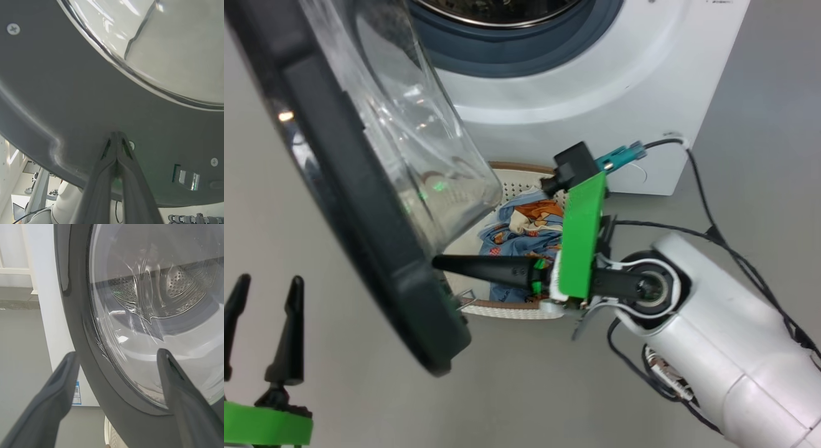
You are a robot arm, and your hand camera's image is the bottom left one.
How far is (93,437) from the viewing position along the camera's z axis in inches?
22.58

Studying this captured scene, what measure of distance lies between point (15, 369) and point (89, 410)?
36.0 centimetres

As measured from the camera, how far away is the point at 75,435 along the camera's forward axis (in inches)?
22.84

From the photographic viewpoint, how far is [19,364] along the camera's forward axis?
0.829m

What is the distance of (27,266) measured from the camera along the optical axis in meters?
1.221

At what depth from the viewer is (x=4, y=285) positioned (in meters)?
1.378

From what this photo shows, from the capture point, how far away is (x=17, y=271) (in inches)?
48.35

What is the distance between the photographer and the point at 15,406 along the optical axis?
66.1cm

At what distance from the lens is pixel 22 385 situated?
0.733 metres

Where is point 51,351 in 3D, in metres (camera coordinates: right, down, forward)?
(-0.156, 0.042, 0.524)

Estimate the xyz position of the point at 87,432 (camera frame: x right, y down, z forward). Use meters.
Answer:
(-0.071, 0.276, 0.588)

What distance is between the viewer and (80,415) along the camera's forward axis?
24.91 inches

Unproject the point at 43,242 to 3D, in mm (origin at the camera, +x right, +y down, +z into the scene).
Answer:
(-134, -181, 375)
